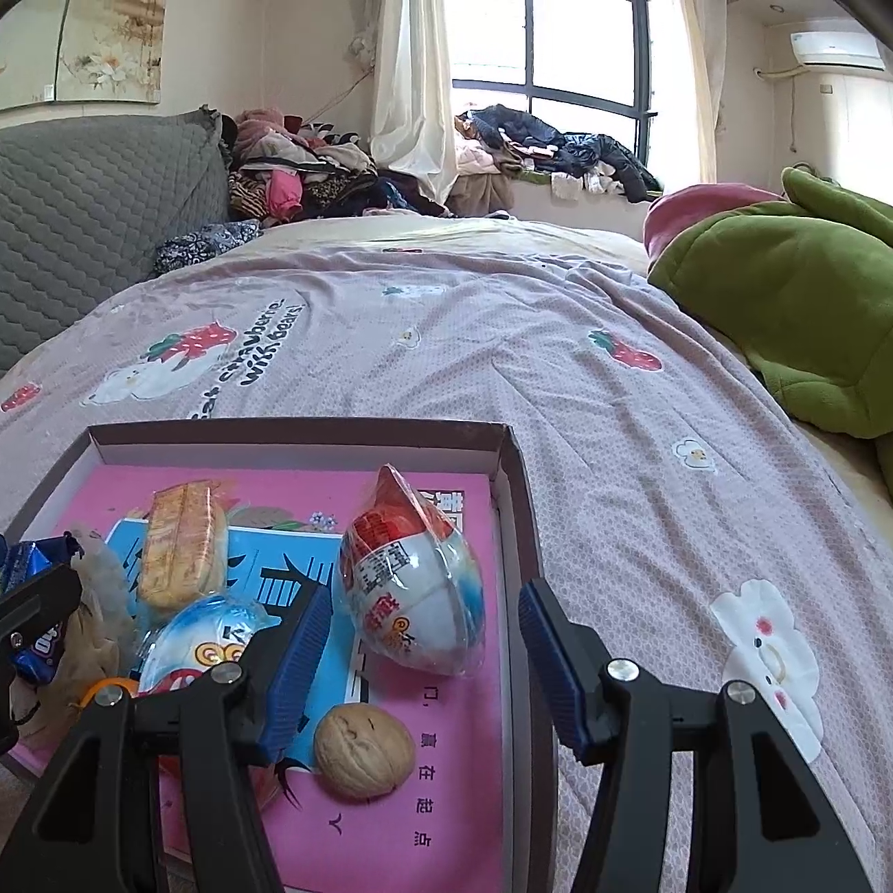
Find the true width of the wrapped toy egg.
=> Something like 4.6 cm.
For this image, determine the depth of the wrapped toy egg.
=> Estimated at 12.8 cm.
